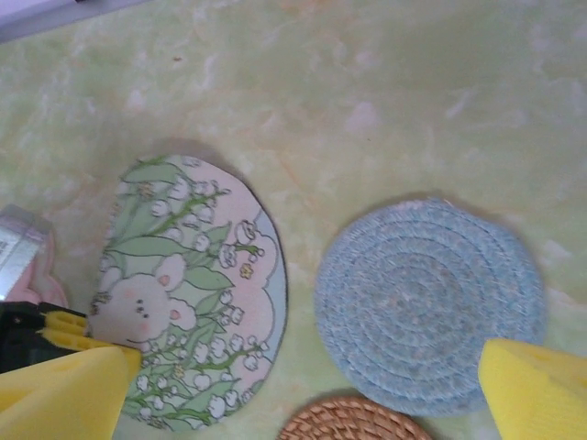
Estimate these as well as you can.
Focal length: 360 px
For this image, determine the depth of the point at (179, 249). (in inches) No need to be exact.
10 in.
how much deeper in the frame is the point at (487, 302) than the point at (551, 362)
(in inches) No need to be exact.
4 in.
From the camera's point of view, is the point at (333, 191) or the point at (76, 184) farther away?
The point at (76, 184).
Could you tell me how far apart the point at (332, 99) and the point at (487, 302) really are (inches)? No need to be exact.
5 in.
Estimate, in the real 3D scene, the distance from the point at (76, 184) to the point at (551, 362). (in inches) No need to be exact.
13 in.
